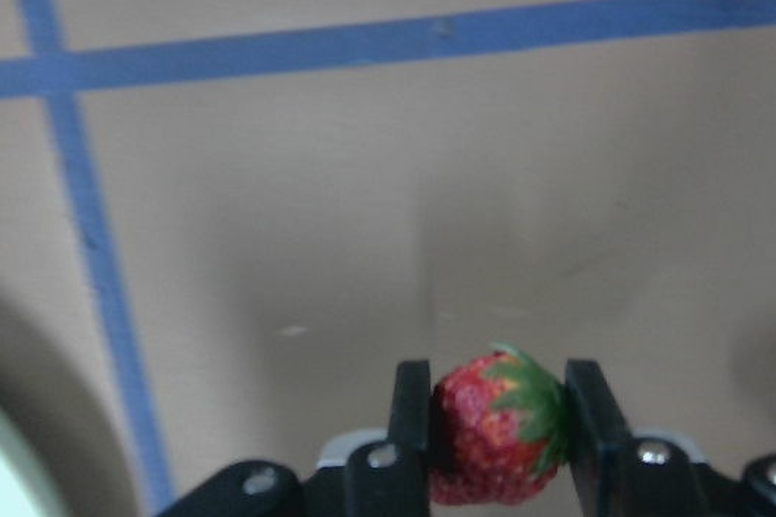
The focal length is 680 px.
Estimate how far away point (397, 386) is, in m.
0.143
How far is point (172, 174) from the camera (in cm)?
17.9
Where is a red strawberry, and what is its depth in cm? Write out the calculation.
Pixel: (493, 427)
Edges: (498, 351), (498, 503)
Size in pixels = 503 − 351 = 152 px
True size ≈ 3.1 cm
Depth = focal length × true size ÷ size in pixels = 680 × 3.1 ÷ 152 = 13.9 cm
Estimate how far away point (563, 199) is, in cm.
17.5
